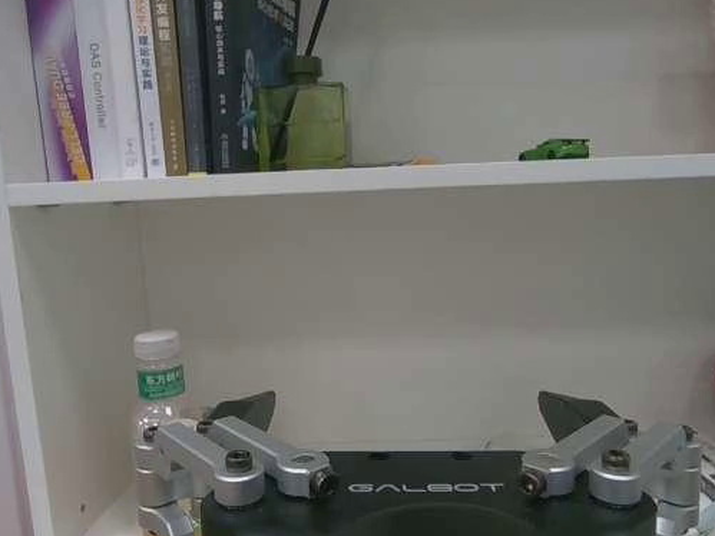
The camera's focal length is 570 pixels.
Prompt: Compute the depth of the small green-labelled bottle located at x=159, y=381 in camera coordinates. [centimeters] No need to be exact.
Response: approx. 52 centimeters

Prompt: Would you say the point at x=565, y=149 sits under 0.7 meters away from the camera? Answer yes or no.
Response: yes

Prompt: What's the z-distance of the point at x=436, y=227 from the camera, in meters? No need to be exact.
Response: approx. 0.70 meters

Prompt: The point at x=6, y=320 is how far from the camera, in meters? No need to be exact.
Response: approx. 0.50 meters

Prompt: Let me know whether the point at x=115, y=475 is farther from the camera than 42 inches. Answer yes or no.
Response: no

